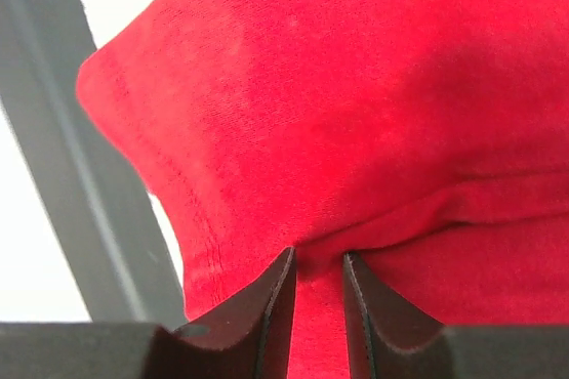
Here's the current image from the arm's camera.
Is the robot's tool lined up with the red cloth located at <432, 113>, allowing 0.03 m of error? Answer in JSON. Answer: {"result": false}
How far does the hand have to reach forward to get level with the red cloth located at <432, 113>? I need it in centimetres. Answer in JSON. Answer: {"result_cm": 1.6}
